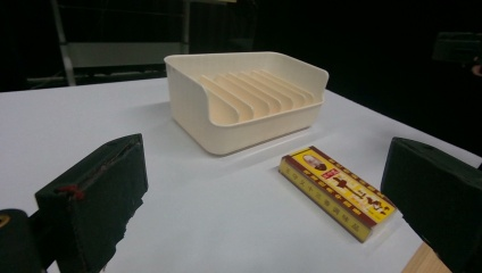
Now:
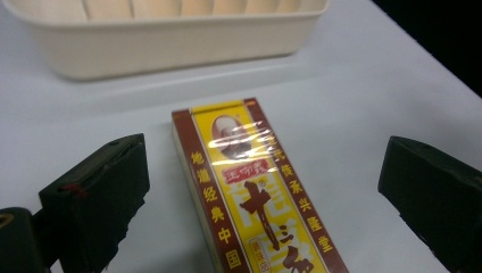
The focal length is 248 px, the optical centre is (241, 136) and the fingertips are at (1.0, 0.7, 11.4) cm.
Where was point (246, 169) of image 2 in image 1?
[329, 173]
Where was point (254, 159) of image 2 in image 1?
[330, 169]
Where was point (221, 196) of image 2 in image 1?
[326, 183]
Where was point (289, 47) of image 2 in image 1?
[309, 123]
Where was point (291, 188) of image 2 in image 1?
[353, 177]
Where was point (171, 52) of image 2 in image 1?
[263, 133]
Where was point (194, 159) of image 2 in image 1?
[306, 172]
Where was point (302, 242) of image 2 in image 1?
[371, 195]
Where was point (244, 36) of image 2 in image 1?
[292, 120]
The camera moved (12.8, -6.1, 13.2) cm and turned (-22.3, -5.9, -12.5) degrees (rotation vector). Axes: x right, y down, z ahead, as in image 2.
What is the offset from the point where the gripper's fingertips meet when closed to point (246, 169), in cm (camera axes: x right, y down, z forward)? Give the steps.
In image 1: (329, 173)
Lens distortion: small
Corrected for the turn = (329, 173) rotated by (22.3, 5.9, 12.5) degrees = (359, 98)
Shift in x = 359 - 246 = 113 px
Pixels from centre = 359 - 241 = 118 px
Depth = (focal length * move right - pixels from centre * move ahead) / shift = (248 * 12.8 - 118 * 13.2) / 113 = (3174.4 - 1557.6) / 113 = 1616.8 / 113 = 14.3 cm
Right of the camera = (x - centre x) * depth / focal length = (246 - 241) * 14.3 / 248 = 0.3 cm
Down from the camera = (y - centre y) * depth / focal length = (169 - 136) * 14.3 / 248 = 1.9 cm
Offset = (right, down, depth) - fingertips = (0.3, 1.9, 14.3) - (1.0, 0.7, 11.4) = (-0.7, 1.2, 2.9) cm
Between the fingers? no
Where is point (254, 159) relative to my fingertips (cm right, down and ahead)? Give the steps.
In image 1: (330, 169)
Lens distortion: small
Corrected for the turn = (330, 169) rotated by (22.3, 5.9, 12.5) degrees = (362, 94)
Shift in x = 362 - 254 = 108 px
Pixels from centre = 362 - 241 = 121 px
Depth = (focal length * move right - pixels from centre * move ahead) / shift = (248 * 12.8 - 121 * 13.2) / 108 = (3174.4 - 1597.2) / 108 = 1577.2 / 108 = 14.6 cm
Right of the camera = (x - centre x) * depth / focal length = (254 - 241) * 14.6 / 248 = 0.8 cm
Down from the camera = (y - centre y) * depth / focal length = (159 - 136) * 14.6 / 248 = 1.4 cm
Offset = (right, down, depth) - fingertips = (0.8, 1.4, 14.6) - (1.0, 0.7, 11.4) = (-0.2, 0.7, 3.2) cm
Between the fingers? no
